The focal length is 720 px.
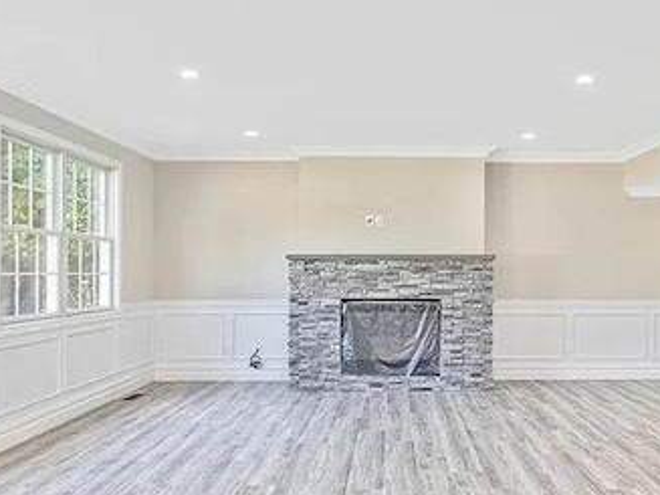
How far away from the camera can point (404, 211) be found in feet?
26.1

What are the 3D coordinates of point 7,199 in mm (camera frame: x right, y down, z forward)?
(-2446, -362, 5629)

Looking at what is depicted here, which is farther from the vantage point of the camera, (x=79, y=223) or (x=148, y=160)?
(x=148, y=160)

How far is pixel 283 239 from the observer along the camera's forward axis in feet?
27.7

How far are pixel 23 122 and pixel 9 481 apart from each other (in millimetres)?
2724

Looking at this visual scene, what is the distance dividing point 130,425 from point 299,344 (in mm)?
2294

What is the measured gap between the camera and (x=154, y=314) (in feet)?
27.4

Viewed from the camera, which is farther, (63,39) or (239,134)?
(239,134)

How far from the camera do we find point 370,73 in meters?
4.91

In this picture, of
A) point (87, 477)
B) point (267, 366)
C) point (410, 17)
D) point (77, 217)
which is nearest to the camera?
point (410, 17)

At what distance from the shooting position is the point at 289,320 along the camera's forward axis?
8.00 metres

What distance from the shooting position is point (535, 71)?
4801mm

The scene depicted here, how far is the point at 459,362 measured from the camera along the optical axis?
25.5 ft

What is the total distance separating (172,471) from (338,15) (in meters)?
2.95

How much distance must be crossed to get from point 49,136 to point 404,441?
12.5 ft

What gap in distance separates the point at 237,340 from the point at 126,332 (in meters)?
1.33

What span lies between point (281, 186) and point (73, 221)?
248cm

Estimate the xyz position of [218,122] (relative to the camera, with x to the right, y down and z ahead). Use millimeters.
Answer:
(-1001, -1132, 6677)

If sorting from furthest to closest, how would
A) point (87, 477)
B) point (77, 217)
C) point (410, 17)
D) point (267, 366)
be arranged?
1. point (267, 366)
2. point (77, 217)
3. point (87, 477)
4. point (410, 17)

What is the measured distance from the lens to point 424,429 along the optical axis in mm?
5862

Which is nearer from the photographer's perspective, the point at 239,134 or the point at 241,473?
the point at 241,473

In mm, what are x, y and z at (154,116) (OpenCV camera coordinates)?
(-1533, -1145, 6472)

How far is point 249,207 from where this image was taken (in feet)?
27.8
